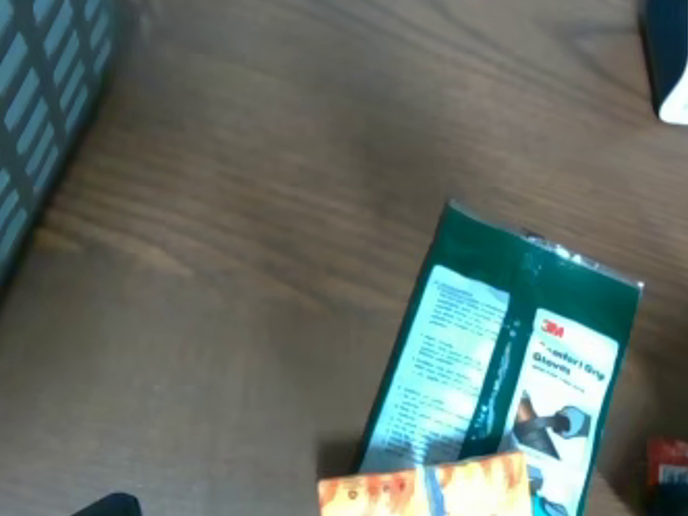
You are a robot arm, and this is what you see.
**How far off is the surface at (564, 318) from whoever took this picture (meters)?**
0.411 meters

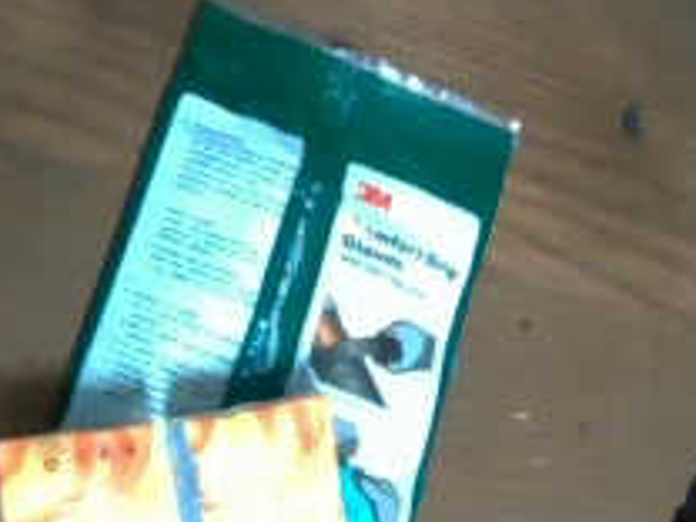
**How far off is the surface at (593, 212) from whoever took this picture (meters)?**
0.479 meters

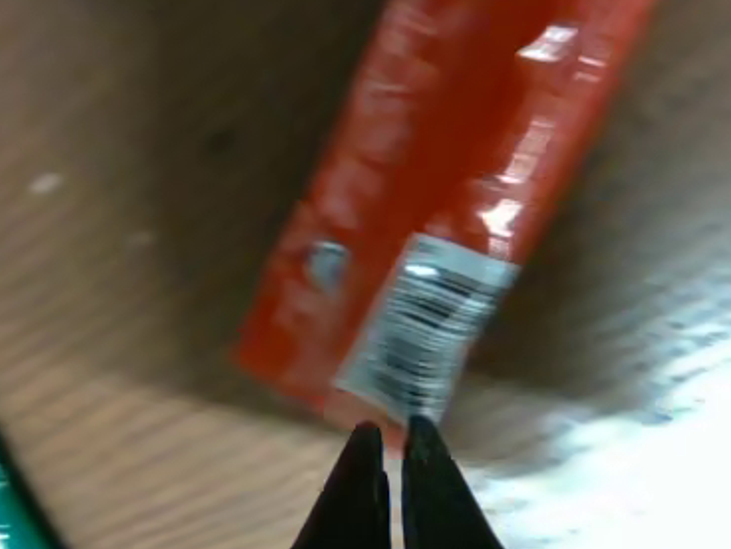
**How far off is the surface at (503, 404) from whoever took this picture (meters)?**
0.100 meters

